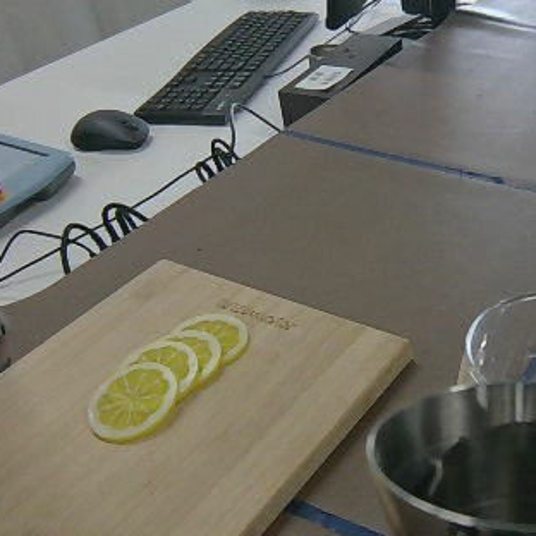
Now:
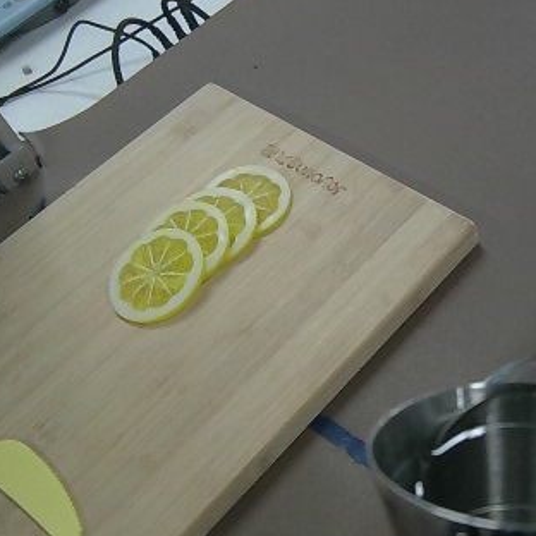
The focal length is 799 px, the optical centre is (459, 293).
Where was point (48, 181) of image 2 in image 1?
[11, 345]
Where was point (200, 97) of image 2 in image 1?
[155, 270]
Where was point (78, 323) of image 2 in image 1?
[58, 448]
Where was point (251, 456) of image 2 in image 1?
[238, 531]
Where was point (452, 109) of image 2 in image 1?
[374, 268]
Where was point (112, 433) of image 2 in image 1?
[102, 530]
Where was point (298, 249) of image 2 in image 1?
[259, 373]
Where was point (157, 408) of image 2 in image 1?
[144, 504]
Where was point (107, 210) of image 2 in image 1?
[76, 359]
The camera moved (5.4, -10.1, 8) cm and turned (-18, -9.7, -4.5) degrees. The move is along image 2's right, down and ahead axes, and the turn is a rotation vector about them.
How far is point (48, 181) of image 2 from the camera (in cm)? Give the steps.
In image 1: (11, 345)
Lens distortion: small
Without the rotation = (11, 345) rotated by (18, 9.7, 4.5) degrees = (171, 66)
Parallax in x = 171 - 48 = 123 px
Pixels from centre = 171 - 459 = -288 px
Depth = (focal length * move right - pixels from centre * move ahead) / parallax = (799 * 5.4 - (-288) * 8) / 123 = (4314.6 - (-2304)) / 123 = 6618.6 / 123 = 53.8 cm
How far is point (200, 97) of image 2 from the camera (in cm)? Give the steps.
In image 1: (155, 270)
Lens distortion: small
Without the rotation = (155, 270) rotated by (18, 9.7, 4.5) degrees = (301, -4)
Parallax in x = 301 - 200 = 101 px
Pixels from centre = 301 - 459 = -158 px
Depth = (focal length * move right - pixels from centre * move ahead) / parallax = (799 * 5.4 - (-158) * 8) / 101 = (4314.6 - (-1264)) / 101 = 5578.6 / 101 = 55.2 cm
